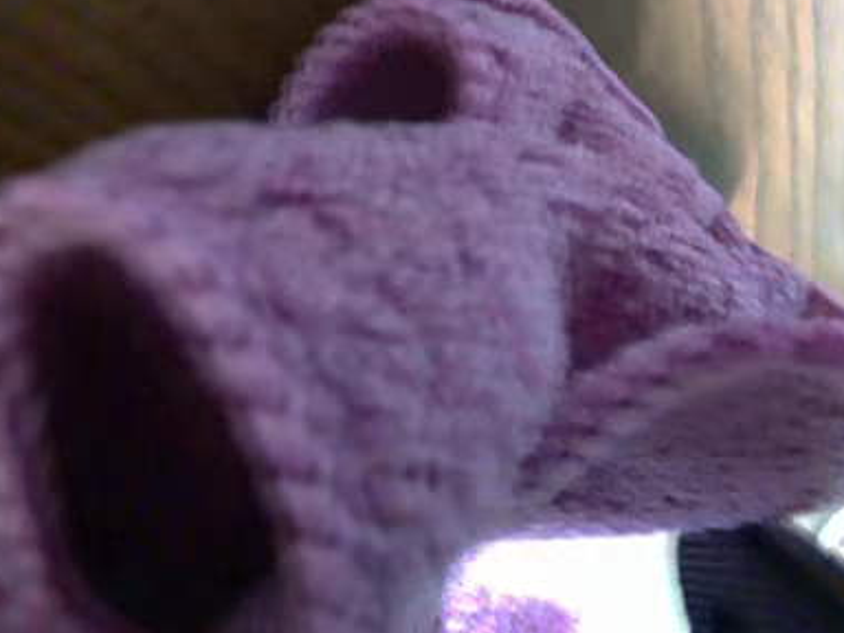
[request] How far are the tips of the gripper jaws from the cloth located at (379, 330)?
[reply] 4.7 cm
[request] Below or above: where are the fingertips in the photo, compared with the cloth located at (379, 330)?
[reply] below
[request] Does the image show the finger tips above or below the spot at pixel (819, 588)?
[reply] above
